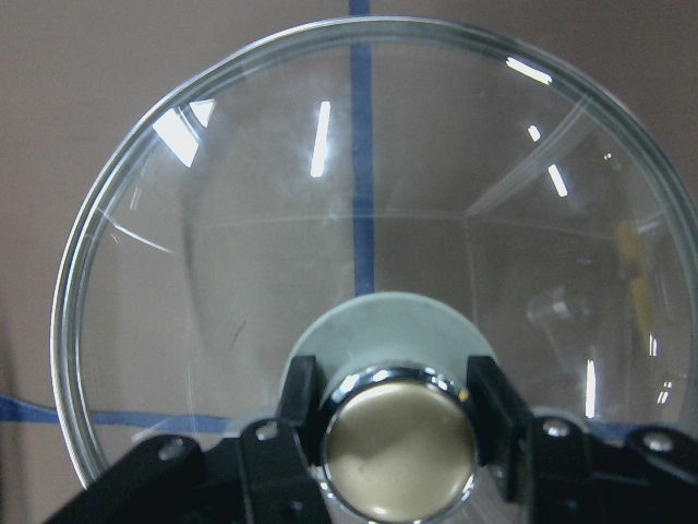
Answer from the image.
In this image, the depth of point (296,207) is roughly 26.7 cm.
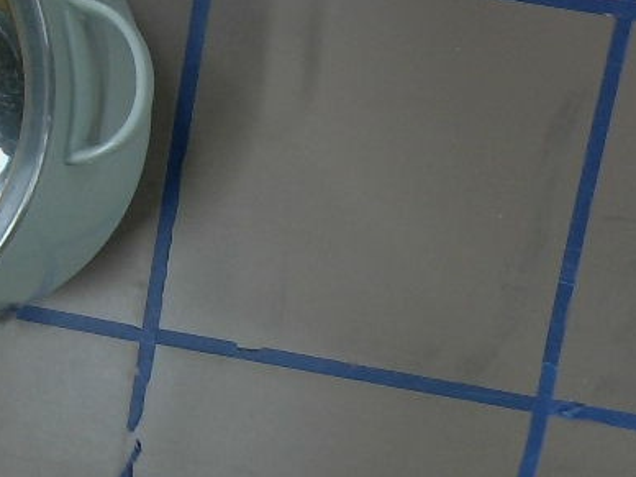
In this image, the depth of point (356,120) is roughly 44.8 cm.
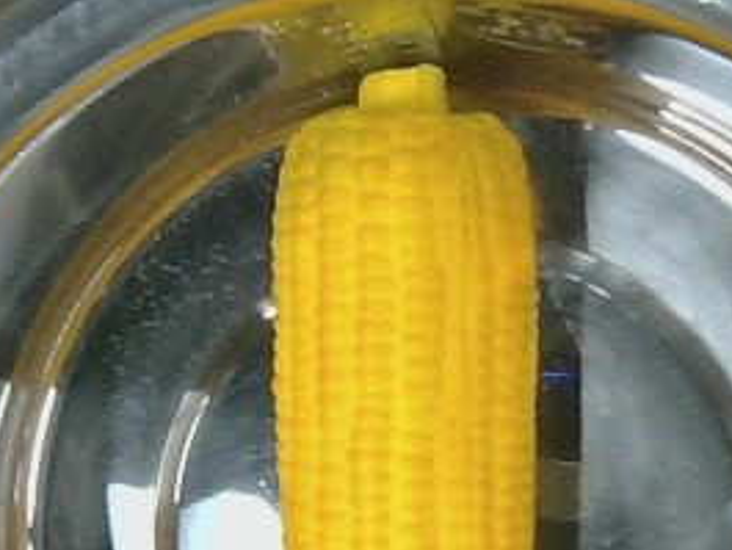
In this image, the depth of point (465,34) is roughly 21.9 cm.
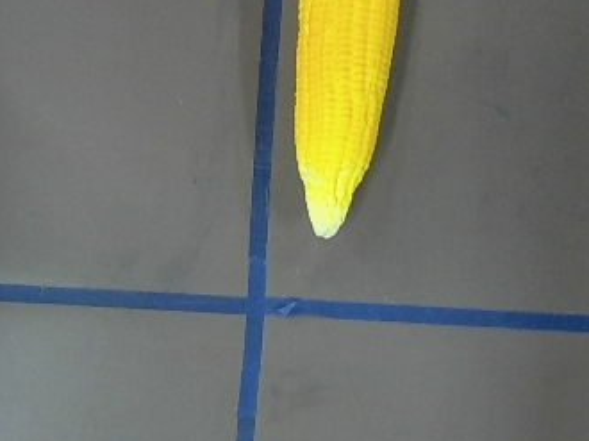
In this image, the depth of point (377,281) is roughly 46.7 cm.
